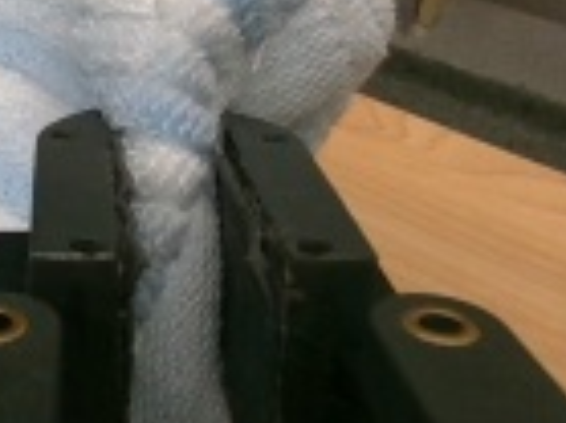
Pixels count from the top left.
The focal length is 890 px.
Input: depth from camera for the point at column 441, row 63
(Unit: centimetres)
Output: It's about 143.7 cm away.
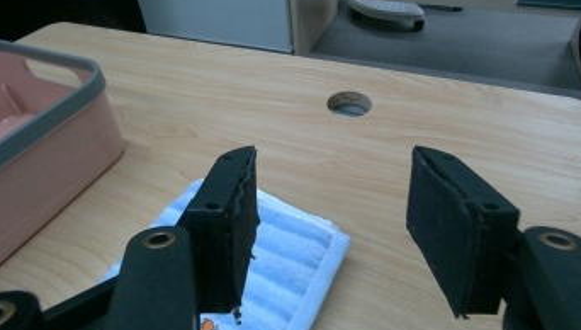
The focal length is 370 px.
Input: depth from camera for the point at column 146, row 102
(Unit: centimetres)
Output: It's about 43.4 cm away.
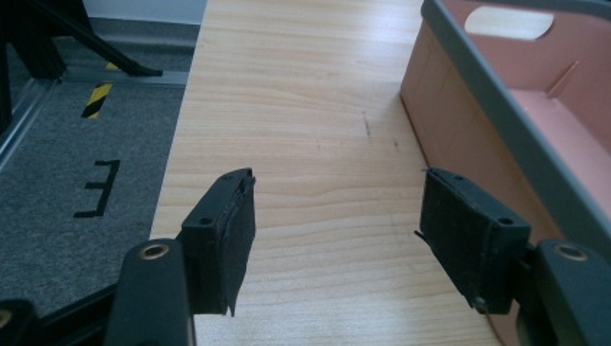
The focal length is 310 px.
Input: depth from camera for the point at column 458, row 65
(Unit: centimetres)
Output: It's about 18.5 cm away.
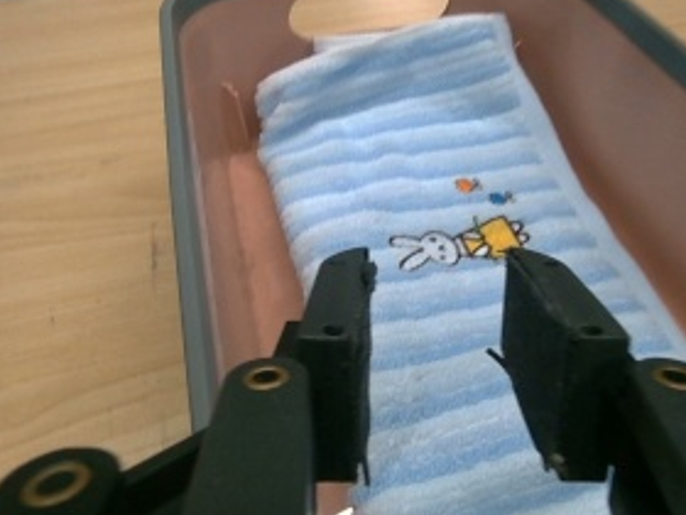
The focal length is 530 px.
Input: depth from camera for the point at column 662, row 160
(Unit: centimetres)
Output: It's about 21.1 cm away.
